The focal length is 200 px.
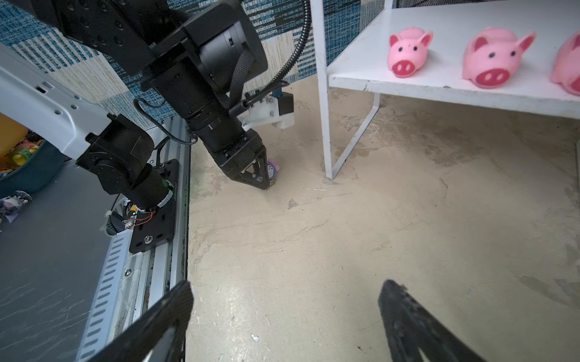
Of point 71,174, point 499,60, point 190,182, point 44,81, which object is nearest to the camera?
point 499,60

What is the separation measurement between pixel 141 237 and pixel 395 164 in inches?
17.10

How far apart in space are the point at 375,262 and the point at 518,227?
0.554 feet

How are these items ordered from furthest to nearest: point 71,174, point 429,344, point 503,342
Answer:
1. point 71,174
2. point 503,342
3. point 429,344

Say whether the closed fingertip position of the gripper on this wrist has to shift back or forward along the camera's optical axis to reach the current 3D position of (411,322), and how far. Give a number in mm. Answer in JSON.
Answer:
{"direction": "back", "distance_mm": 22}

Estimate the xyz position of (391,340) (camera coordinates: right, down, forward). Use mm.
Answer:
(44, 64, 85)

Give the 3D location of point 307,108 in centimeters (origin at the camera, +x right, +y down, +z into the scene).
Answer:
(5.0, -15.5, 48.8)

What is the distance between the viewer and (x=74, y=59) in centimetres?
47.3

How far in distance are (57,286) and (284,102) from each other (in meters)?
0.449

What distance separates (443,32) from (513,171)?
0.684ft

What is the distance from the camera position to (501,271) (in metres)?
0.216

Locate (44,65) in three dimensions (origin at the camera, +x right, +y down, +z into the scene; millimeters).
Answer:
(-551, -241, 463)

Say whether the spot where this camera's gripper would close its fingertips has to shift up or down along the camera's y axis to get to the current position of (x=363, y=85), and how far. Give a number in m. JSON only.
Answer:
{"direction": "up", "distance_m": 0.136}

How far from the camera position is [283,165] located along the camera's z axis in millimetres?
386

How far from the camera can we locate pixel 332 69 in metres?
0.225

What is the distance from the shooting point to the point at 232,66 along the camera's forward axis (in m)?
0.205

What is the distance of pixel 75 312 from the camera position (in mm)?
290

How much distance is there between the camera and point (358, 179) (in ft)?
1.081

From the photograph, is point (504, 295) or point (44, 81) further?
point (44, 81)

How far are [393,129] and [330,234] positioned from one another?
23.3 centimetres

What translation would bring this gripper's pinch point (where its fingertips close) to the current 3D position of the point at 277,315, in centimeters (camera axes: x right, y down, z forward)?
(-1.0, 9.9, 14.3)

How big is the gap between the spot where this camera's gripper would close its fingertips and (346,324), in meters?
0.169

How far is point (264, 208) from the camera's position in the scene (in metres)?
0.335

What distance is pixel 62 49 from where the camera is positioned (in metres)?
0.457

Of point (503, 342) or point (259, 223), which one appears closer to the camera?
point (503, 342)

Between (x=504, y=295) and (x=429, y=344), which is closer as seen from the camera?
(x=429, y=344)

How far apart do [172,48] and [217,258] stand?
0.817 ft
